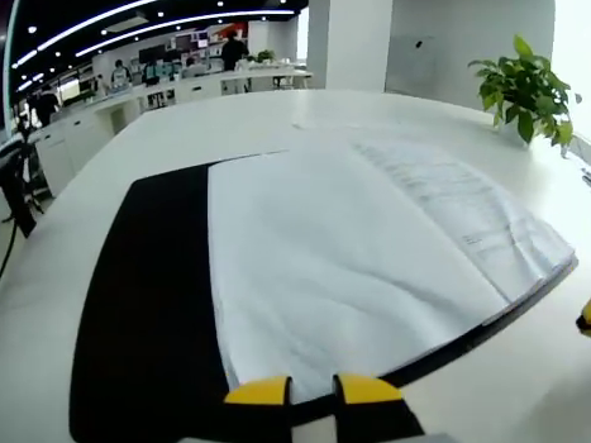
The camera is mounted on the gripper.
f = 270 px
What's the distance to the blank page located at (335, 268) from the camera position?
Answer: Approximately 7.0 inches.
What's the distance to pixel (325, 67) from the camera position?
Answer: Approximately 96.2 inches.
What's the distance to pixel (415, 332) from the camera position?
Answer: Approximately 5.2 inches.
What's the distance to pixel (495, 255) from the camera position?
Answer: Approximately 6.9 inches.
What's the distance to pixel (267, 133) from the camera position?
Answer: Approximately 17.5 inches.
What's the distance to pixel (347, 227) from the camera position?
Answer: Approximately 8.4 inches.
Find the depth of pixel (163, 86).
Answer: Approximately 79.4 inches.
Any idea how far the blank page located at (335, 268) is from pixel (415, 332)?
Answer: Approximately 2.7 inches.
